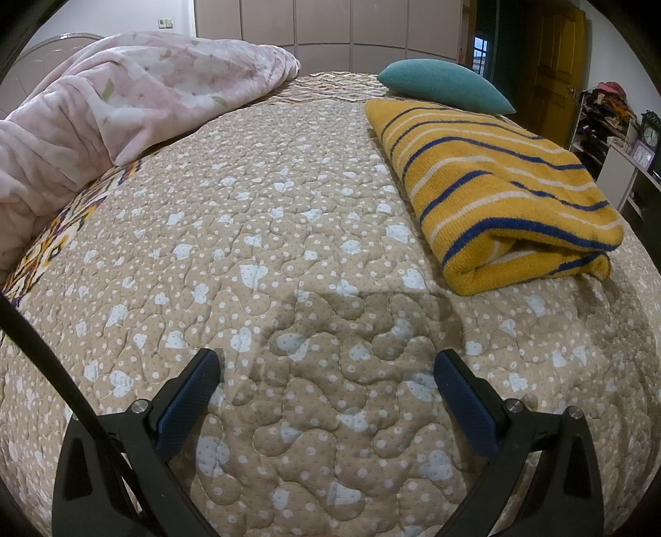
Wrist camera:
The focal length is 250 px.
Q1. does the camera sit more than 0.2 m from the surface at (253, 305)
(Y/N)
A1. N.

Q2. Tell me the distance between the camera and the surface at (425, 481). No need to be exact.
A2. 0.07 m.

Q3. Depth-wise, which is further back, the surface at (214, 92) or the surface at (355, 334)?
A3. The surface at (214, 92).

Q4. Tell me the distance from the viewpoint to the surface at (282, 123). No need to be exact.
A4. 0.34 m.

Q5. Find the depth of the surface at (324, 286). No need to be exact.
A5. 0.13 m.

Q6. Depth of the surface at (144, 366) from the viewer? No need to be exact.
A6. 0.09 m.

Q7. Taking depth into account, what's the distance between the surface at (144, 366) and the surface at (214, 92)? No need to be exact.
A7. 0.56 m.

